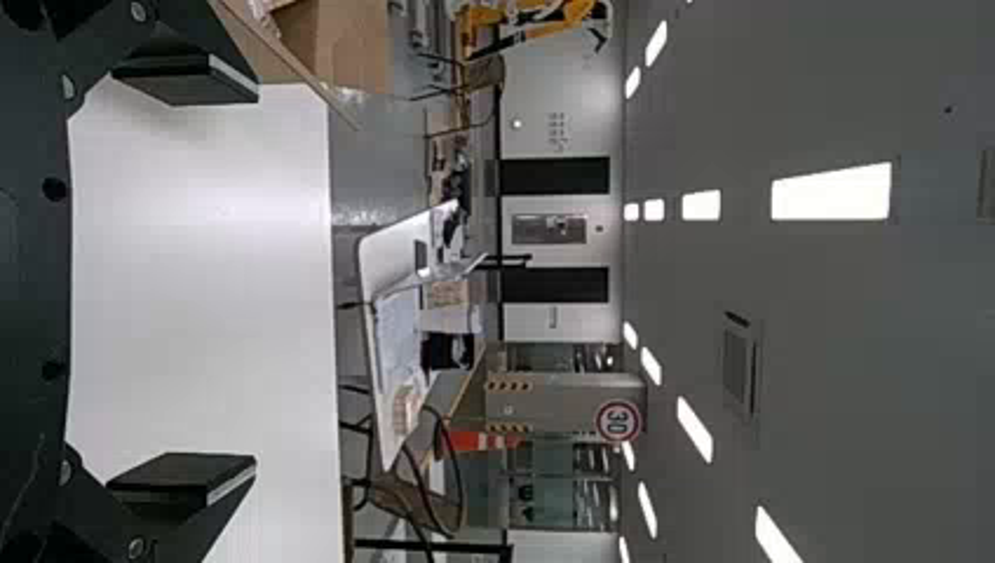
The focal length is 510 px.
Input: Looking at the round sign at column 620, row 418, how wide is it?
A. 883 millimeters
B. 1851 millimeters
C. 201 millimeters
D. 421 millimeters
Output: D
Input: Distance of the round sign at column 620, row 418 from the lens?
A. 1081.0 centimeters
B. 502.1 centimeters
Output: B
